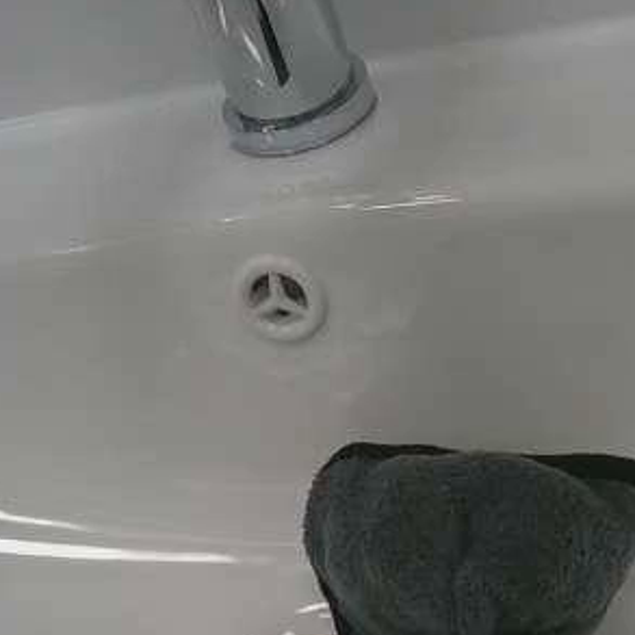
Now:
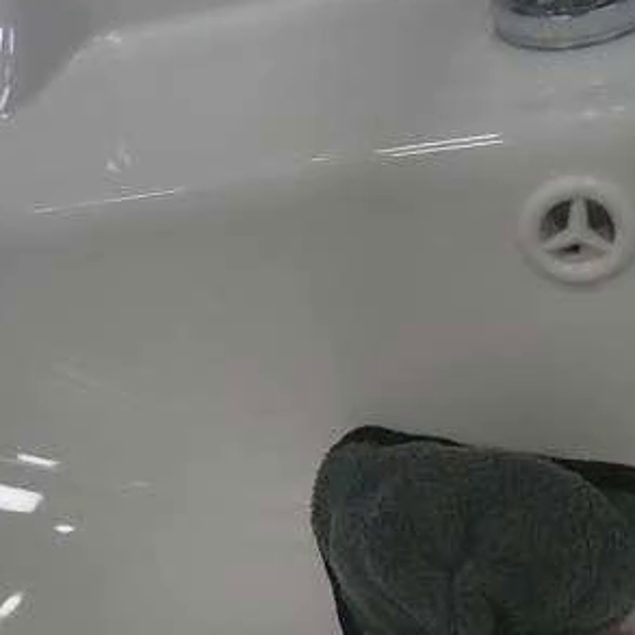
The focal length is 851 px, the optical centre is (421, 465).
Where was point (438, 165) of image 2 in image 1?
[173, 245]
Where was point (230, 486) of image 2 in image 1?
[36, 517]
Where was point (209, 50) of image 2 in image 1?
[18, 152]
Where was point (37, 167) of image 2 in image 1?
out of view
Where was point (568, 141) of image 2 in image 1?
[271, 227]
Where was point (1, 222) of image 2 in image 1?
out of view
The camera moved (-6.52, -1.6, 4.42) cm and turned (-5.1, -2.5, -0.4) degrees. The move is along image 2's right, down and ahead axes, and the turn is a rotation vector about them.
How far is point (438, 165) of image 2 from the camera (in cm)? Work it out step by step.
In image 1: (173, 245)
Lens distortion: small
With the camera's turn undone = (173, 245) rotated by (5.1, 2.5, 0.4) degrees = (208, 164)
Disparity in x = 208 − 438 = -230 px
Pixels from centre = 208 − 421 = -213 px
Depth = (focal length × move right − pixels from centre × move ahead) / disparity = (851 × (-6.52) − (-213) × 4.42) / (-230) = (-5548.52 − (-941.46)) / (-230) = -4607.06 / (-230) = 20.0 cm
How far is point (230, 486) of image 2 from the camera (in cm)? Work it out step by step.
In image 1: (36, 517)
Lens distortion: small
With the camera's turn undone = (36, 517) rotated by (5.1, 2.5, 0.4) degrees = (80, 438)
Disparity in x = 80 − 230 = -150 px
Pixels from centre = 80 − 421 = -341 px
Depth = (focal length × move right − pixels from centre × move ahead) / disparity = (851 × (-6.52) − (-341) × 4.42) / (-150) = (-5548.52 − (-1507.22)) / (-150) = -4041.3 / (-150) = 26.9 cm
